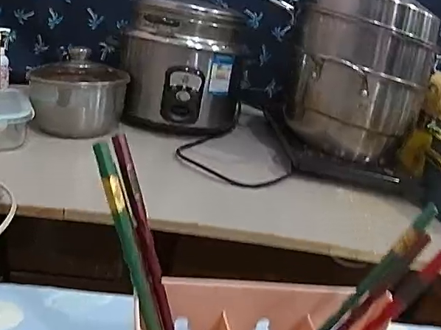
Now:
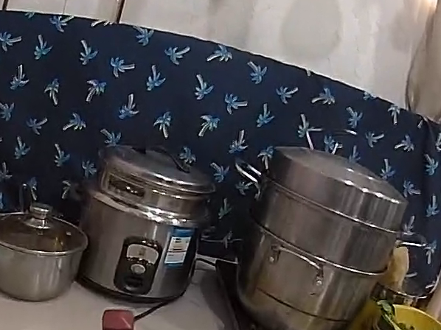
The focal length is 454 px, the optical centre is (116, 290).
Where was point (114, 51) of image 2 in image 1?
out of view
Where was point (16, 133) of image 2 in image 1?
[48, 5]
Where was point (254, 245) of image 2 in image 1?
[296, 70]
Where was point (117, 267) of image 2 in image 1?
[162, 97]
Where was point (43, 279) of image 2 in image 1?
[89, 113]
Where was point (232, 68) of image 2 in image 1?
out of view
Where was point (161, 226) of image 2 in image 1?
[202, 53]
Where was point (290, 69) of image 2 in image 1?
out of view
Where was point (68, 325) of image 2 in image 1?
hidden
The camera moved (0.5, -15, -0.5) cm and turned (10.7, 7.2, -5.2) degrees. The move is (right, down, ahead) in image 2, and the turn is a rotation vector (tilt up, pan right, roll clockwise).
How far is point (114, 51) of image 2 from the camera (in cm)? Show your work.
In image 1: out of view, so can't triangulate
Depth by eye ≈ 90.0 cm
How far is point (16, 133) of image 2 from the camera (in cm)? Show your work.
In image 1: (48, 5)
Lens distortion: too large to triangulate
Depth by eye ≈ 102.6 cm
